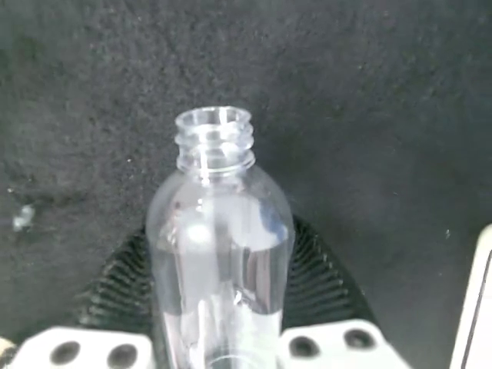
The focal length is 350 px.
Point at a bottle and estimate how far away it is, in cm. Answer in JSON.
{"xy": [219, 227], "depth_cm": 10.7}
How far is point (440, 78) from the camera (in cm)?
12.2
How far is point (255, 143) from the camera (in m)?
0.131
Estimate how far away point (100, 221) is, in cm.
14.5
